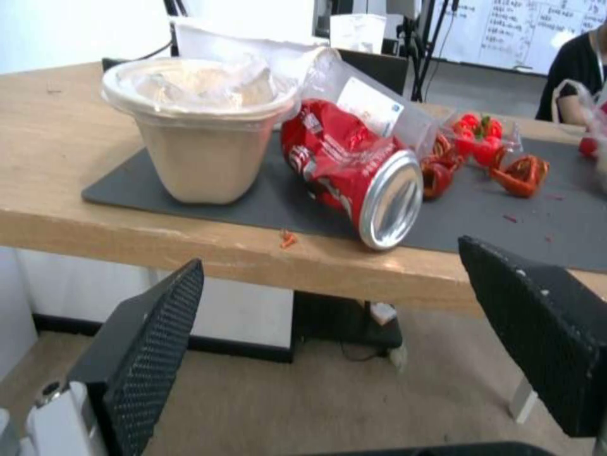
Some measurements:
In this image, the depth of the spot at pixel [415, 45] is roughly 1961 mm.
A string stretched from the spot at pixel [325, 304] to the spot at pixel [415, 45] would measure 1442 mm.
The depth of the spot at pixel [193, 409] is 991 mm.
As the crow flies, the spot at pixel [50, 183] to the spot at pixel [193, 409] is 885 mm.
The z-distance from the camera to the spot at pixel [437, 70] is 2656 mm.
